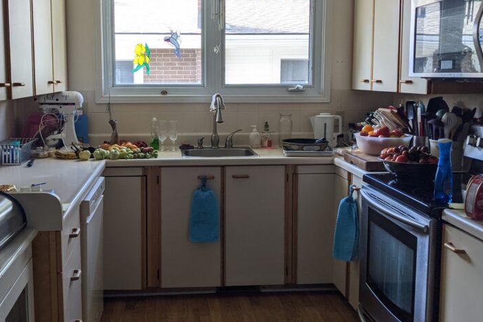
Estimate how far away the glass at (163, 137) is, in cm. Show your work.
Edge pixels: (163, 120), (163, 150)
Real size ~ 20.6 cm
Size in the image = 150 - 120 = 30 px
Focal length ~ 550 px
Depth = focal length * real size / size in the image = 550 * 20.6 / 30 = 377.7 cm
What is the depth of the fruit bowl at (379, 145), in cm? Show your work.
Edge pixels: (355, 139), (410, 142)
Real size ~ 33.2 cm
Size in the image = sqrt((410 - 355)**2 + (142 - 139)**2) = 55 px
Depth = focal length * real size / size in the image = 550 * 33.2 / 55 = 332.0 cm
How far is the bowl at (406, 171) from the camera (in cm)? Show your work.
Edge pixels: (383, 165), (437, 167)
Real size ~ 25.3 cm
Size in the image = sqrt((437 - 383)**2 + (167 - 165)**2) = 54 px
Depth = focal length * real size / size in the image = 550 * 25.3 / 54 = 257.7 cm
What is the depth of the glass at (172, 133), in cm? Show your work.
Edge pixels: (173, 120), (173, 150)
Real size ~ 21.2 cm
Size in the image = 150 - 120 = 30 px
Depth = focal length * real size / size in the image = 550 * 21.2 / 30 = 388.7 cm
